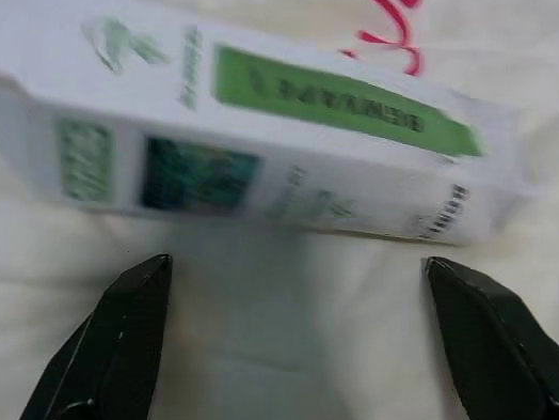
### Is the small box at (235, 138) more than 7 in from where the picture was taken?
no

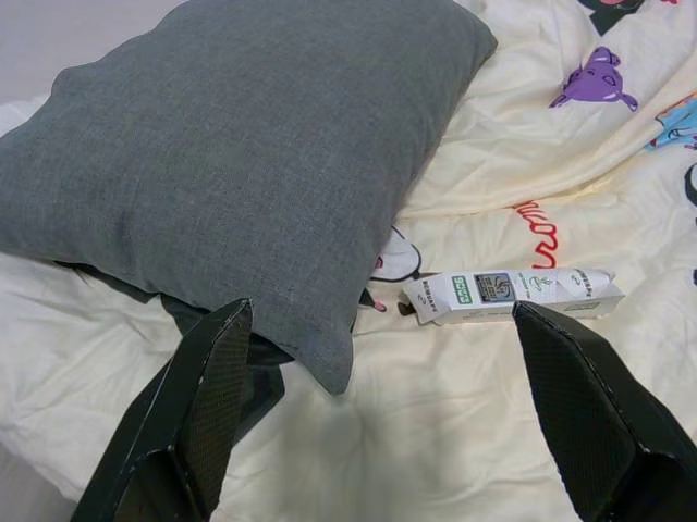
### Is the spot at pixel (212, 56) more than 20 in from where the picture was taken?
no

